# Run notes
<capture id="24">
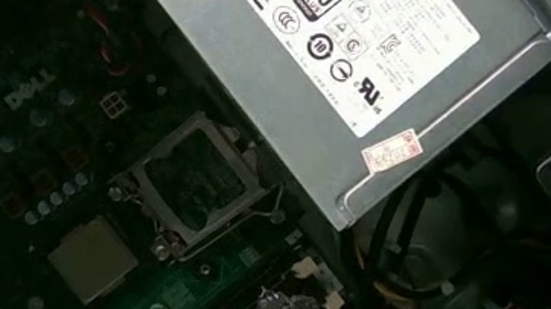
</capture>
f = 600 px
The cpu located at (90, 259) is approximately 1.4 inches in width.
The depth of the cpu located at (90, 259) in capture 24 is 11.2 inches.
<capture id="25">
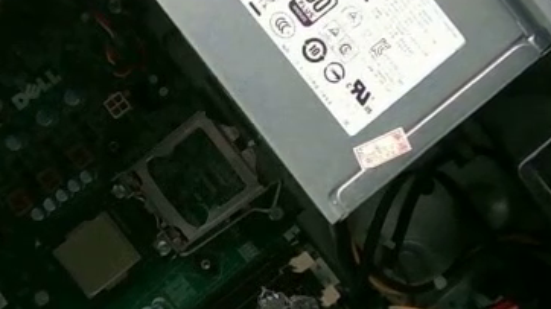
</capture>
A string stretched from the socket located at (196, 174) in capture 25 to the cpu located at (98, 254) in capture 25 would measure 2.4 inches.
